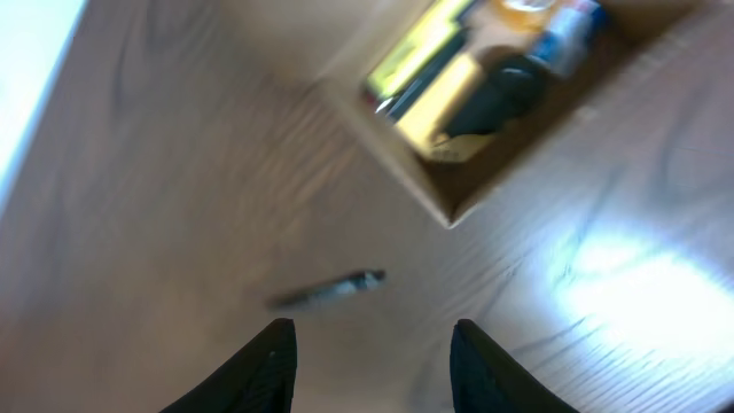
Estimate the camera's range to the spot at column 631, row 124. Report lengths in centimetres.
Roughly 29.4 cm
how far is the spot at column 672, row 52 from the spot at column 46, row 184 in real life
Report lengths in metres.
Roughly 0.683 m
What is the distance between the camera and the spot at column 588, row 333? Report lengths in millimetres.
Roughly 326 mm
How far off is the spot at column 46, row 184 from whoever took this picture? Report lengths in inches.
Roughly 18.7 in
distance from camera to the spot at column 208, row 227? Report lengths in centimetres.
Roughly 41.7 cm
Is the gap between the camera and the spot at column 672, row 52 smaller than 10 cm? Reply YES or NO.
NO
